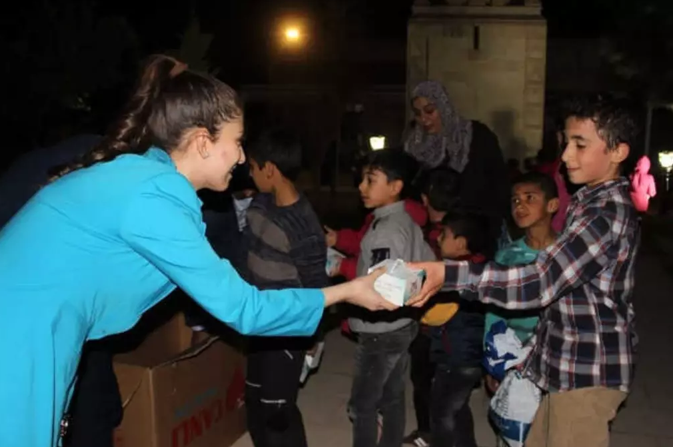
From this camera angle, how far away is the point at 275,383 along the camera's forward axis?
3881 mm

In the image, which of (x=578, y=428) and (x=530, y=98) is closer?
(x=578, y=428)

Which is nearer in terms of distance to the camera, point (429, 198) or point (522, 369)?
point (522, 369)

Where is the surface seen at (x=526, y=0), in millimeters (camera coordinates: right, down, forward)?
(2766, -3236, 11544)

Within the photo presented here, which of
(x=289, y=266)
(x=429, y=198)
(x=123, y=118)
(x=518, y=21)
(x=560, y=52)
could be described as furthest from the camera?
(x=560, y=52)

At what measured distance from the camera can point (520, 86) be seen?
11734 mm

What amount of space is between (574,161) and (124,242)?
5.83ft

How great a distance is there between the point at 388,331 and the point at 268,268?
0.72 metres

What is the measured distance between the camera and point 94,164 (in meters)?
2.17

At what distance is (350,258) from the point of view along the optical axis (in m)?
4.60

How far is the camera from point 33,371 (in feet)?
6.34

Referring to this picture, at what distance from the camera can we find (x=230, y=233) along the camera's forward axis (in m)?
4.39

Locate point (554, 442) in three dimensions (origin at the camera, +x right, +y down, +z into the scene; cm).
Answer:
(86, 86, 309)

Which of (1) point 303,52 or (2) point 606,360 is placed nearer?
(2) point 606,360

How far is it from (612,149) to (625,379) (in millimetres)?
872

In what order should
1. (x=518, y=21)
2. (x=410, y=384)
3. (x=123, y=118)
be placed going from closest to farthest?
(x=123, y=118) < (x=410, y=384) < (x=518, y=21)

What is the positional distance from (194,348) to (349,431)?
149cm

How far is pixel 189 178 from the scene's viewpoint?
7.72 ft

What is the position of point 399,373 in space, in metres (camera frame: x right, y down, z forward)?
(0.33, 0.79, 4.16)

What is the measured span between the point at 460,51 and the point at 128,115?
9797 mm

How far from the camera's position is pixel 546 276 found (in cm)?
287

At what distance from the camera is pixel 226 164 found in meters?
2.35

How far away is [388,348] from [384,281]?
1315 millimetres
